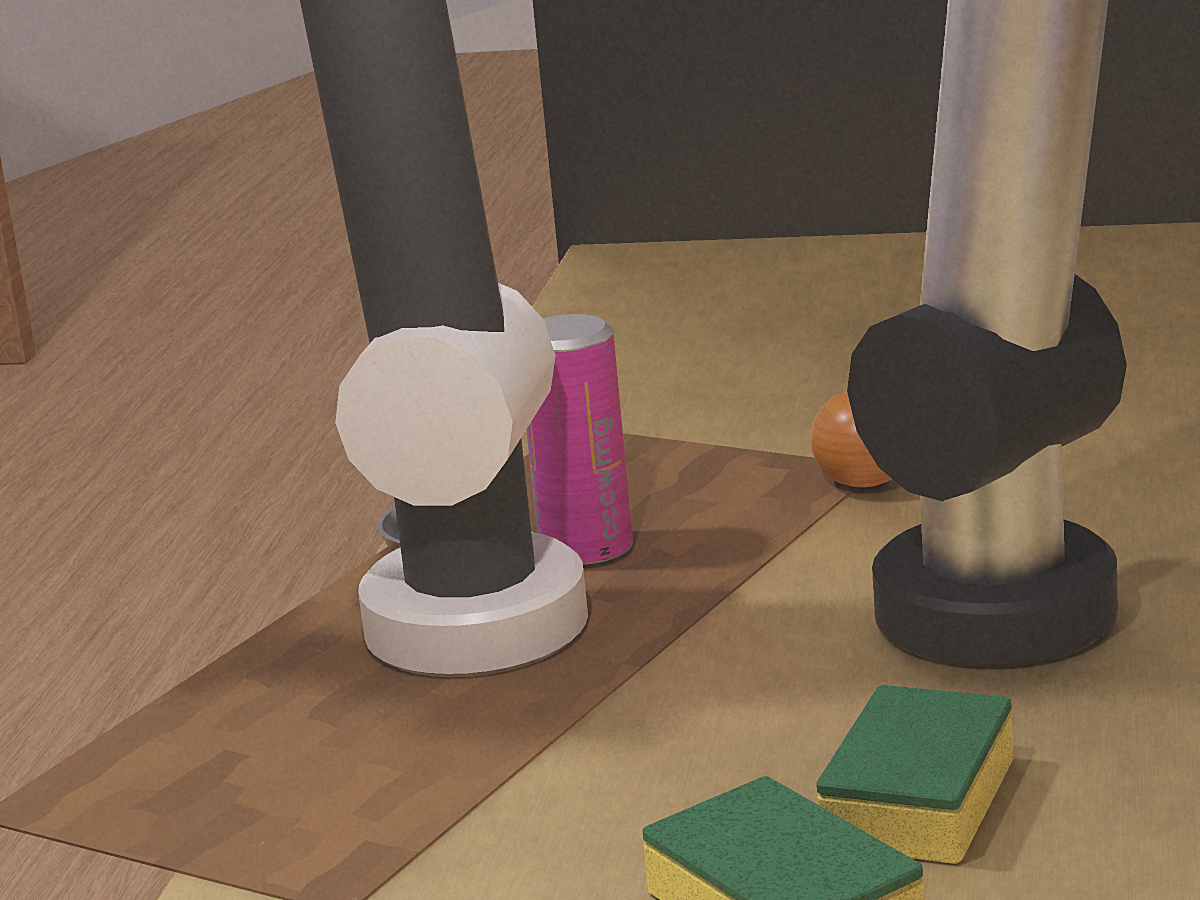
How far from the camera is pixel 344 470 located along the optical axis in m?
3.39

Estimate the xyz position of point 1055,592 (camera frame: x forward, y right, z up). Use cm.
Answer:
(124.2, 22.4, -7.0)

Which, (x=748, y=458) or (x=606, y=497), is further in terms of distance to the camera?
(x=748, y=458)

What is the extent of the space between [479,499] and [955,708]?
0.908 ft

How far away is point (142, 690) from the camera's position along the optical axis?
9.216ft

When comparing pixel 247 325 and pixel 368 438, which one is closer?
pixel 368 438

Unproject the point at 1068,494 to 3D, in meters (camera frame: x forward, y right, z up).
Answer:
(1.445, 0.268, -0.025)

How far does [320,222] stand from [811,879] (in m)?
3.66

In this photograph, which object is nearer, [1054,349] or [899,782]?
[899,782]

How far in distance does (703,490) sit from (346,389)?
0.31m

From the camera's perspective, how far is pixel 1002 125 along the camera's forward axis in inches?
45.57

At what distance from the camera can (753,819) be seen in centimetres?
106.6

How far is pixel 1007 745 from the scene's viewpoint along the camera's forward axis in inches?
45.07

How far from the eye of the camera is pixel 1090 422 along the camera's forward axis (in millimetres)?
1258

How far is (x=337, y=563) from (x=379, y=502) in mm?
193

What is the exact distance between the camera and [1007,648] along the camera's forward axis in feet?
4.07

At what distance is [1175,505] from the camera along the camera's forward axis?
4.648ft
